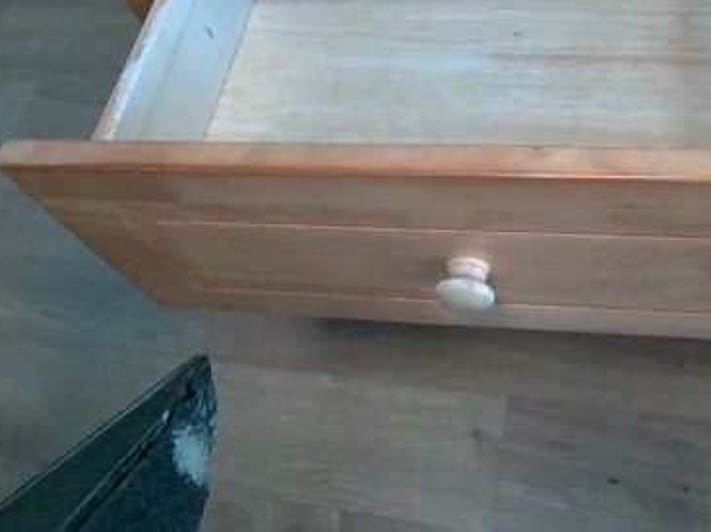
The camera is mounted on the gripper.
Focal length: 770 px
- Going by depth from the camera, is pixel (97,469) the nearer one relative to pixel (700,51)? Answer yes or no.
- Yes.
- Which is nearer in depth, pixel (53,157) or pixel (669,509)?
- Pixel (53,157).
- which one is more distant pixel (665,221) or pixel (659,308)
- Pixel (659,308).
- depth of pixel (341,519)
[inches] No need to be exact.
- About 25 inches.
- I'm wondering how far pixel (700,51) is from pixel (659,308). [inches] No need to be exact.
- About 6 inches.
- Measure how far pixel (669,509) and pixel (665,221) are from each other. [inches] No need to be exact.
- About 15 inches.
